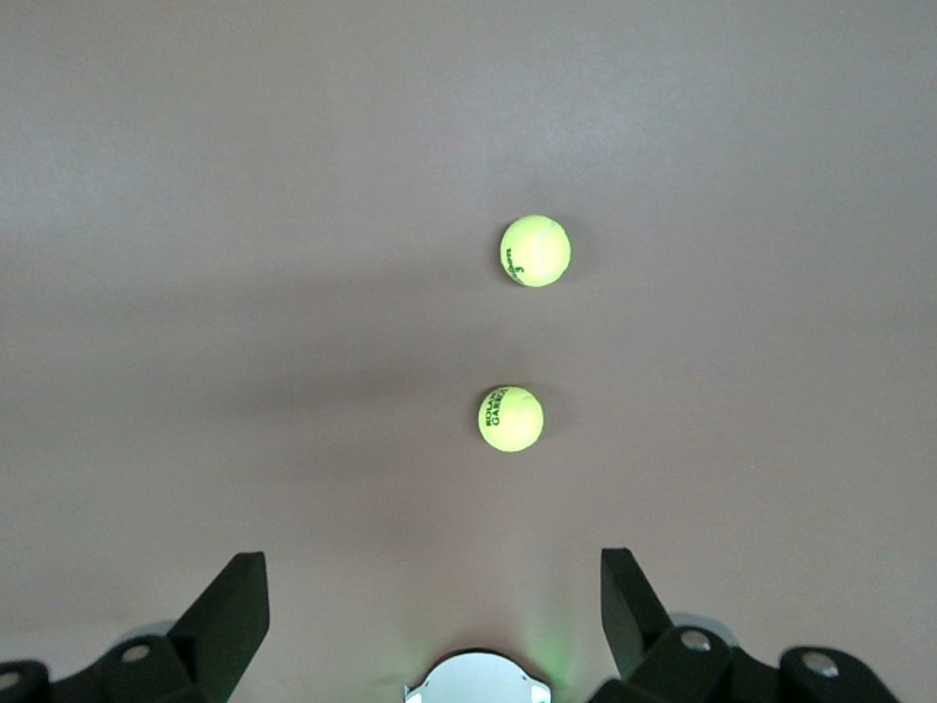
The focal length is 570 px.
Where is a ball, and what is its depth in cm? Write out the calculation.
Pixel: (535, 242)
Edges: (535, 216), (535, 286)
Apparent size = 286 - 216 = 70 px
Actual size ~ 6.5 cm
Distance from the camera = focal length * actual size / apparent size = 570 * 6.5 / 70 = 52.9 cm
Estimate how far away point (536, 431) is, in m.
0.582
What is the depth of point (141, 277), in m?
0.585
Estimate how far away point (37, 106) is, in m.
0.538
